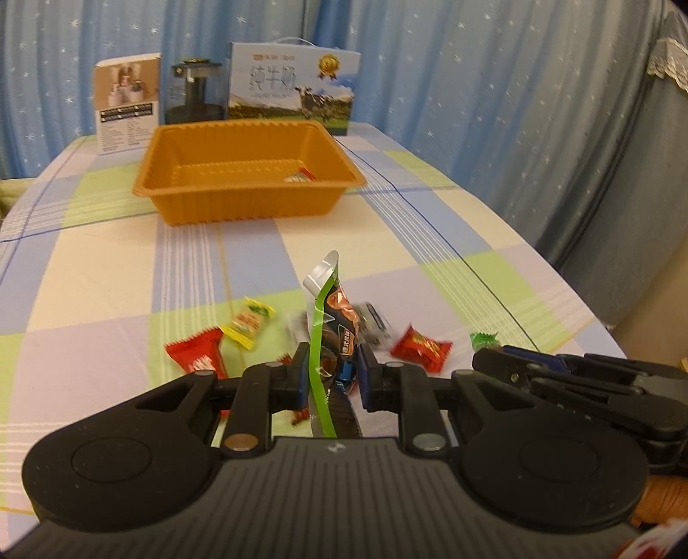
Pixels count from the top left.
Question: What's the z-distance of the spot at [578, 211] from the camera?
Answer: 1058 millimetres

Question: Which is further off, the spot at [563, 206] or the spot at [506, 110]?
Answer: the spot at [563, 206]

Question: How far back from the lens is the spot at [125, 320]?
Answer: 244 millimetres

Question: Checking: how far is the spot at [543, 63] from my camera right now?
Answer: 748 millimetres

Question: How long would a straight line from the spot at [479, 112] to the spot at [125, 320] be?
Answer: 1086 millimetres

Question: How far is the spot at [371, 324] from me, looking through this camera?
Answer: 269 millimetres

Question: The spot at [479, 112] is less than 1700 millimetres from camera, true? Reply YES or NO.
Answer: YES

